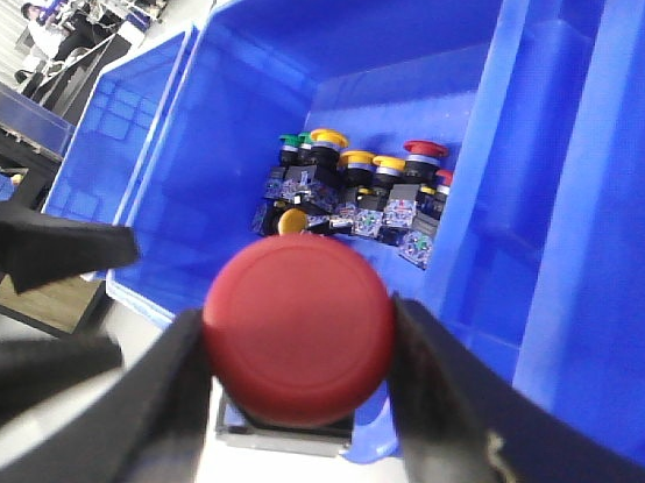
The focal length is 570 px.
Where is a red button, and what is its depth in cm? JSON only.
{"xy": [298, 311], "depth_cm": 11.2}
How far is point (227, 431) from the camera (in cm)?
11.5
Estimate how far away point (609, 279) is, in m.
0.205
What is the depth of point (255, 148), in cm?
66.2
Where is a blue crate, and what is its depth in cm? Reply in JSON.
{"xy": [133, 93], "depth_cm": 101.5}
